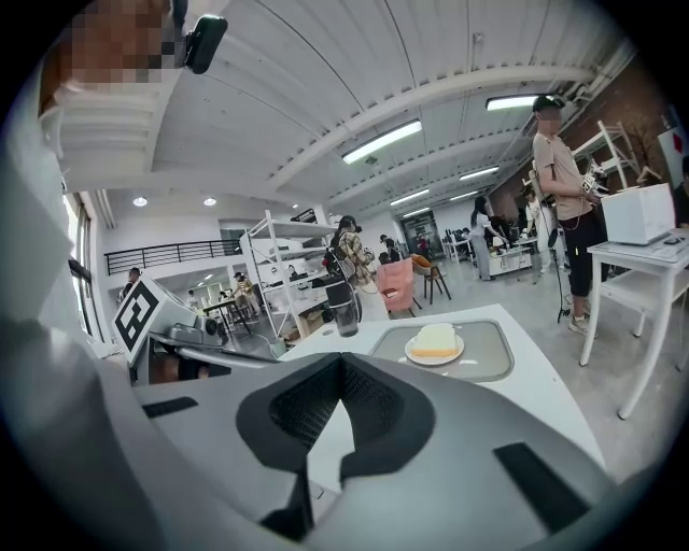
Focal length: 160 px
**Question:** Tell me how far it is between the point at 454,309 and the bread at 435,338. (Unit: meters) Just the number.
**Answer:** 2.19

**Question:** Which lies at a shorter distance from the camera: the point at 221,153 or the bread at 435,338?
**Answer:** bread at 435,338

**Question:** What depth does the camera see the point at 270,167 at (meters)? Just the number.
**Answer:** 2.29

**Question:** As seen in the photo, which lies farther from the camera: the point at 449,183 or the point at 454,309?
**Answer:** point at 449,183

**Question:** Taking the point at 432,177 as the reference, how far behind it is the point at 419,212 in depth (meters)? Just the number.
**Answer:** 0.92

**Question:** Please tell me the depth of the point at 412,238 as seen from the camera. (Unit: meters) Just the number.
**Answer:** 5.04

